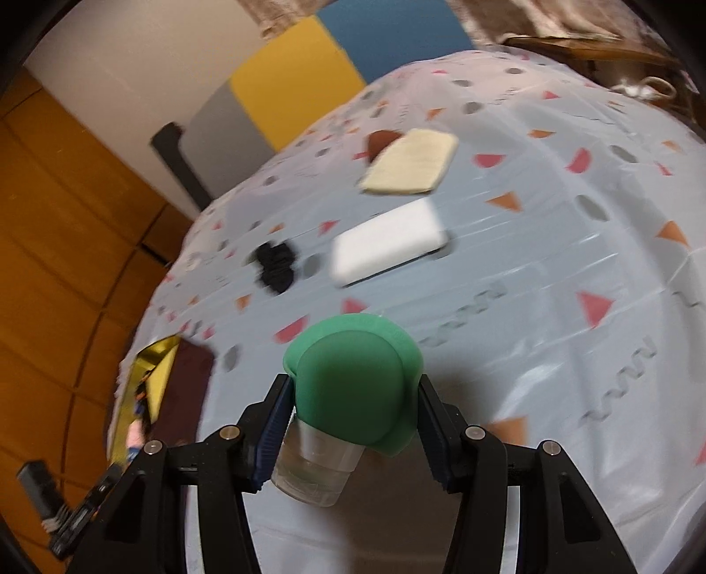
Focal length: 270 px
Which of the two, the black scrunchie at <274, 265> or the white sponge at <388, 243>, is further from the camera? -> The black scrunchie.
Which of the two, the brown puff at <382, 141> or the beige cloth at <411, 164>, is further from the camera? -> The brown puff.
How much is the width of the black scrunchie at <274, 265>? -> Approx. 1.7 inches.
